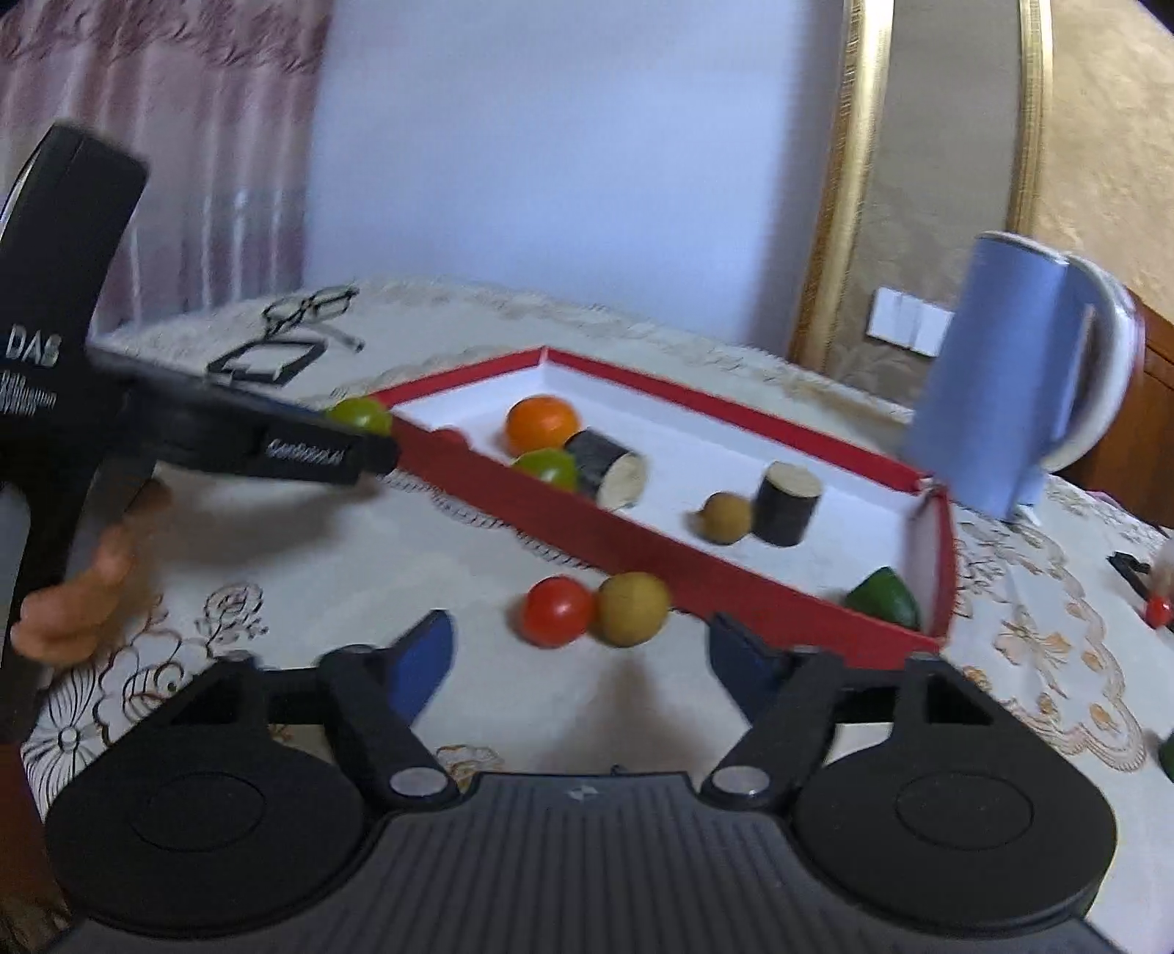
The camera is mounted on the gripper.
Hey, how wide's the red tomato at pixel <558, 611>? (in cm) 2.6cm
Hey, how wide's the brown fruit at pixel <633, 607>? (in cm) 2.7cm
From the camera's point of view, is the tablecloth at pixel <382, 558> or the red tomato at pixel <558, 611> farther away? the tablecloth
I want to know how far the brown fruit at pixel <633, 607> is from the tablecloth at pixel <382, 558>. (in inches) 4.4in
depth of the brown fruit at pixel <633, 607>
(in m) 0.194m
